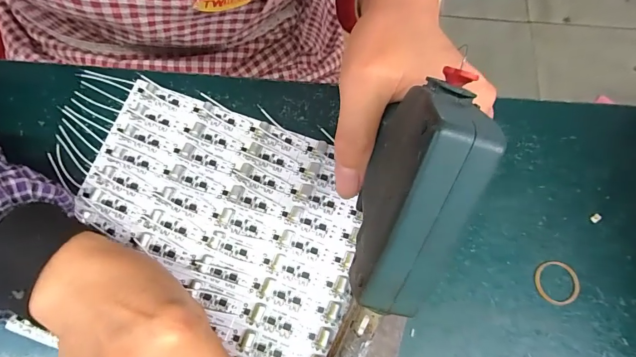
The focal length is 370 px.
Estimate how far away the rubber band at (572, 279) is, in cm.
25.1
